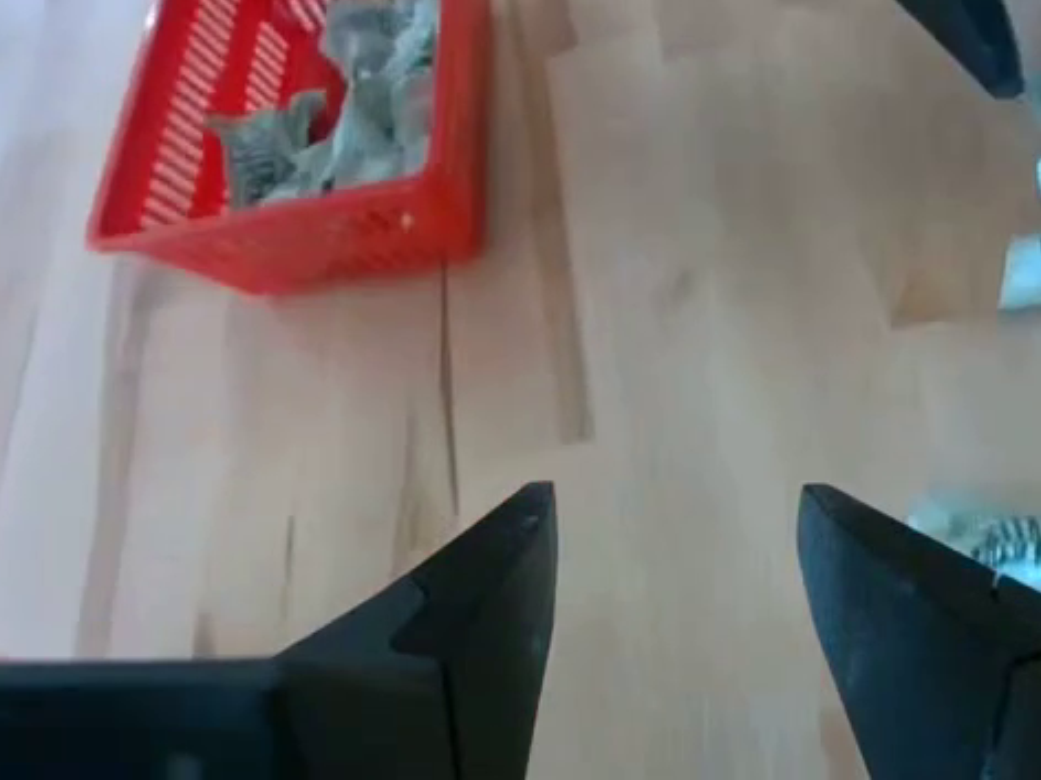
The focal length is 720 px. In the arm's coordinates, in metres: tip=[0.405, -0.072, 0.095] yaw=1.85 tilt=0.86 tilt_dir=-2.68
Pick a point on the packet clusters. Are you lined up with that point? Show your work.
Packet clusters: at (371, 115)
Going straight down, the gripper lands at: (725, 616)
Offset right in the picture ≈ -0.108 m
Offset up in the picture ≈ 0.169 m
Picture right, in the arm's axes = (cos(yaw), sin(yaw)) = (cos(1.85), sin(1.85)) = (-0.276, 0.961)
Picture up, in the arm's axes = (-sin(yaw), cos(yaw)) = (-0.961, -0.276)
Move = offset right × picture right + offset up × picture up = -0.108 × (-0.276, 0.961) + 0.169 × (-0.961, -0.276) = (-0.133, -0.150) m
New position = tip + move = (0.405, -0.072) + (-0.133, -0.150) = (0.272, -0.222) m
Length of the move = √((-0.133)² + (-0.150)²) = 0.200 m
Lined up (within 0.02 m)? 0.200 ≥ 0.02, so no
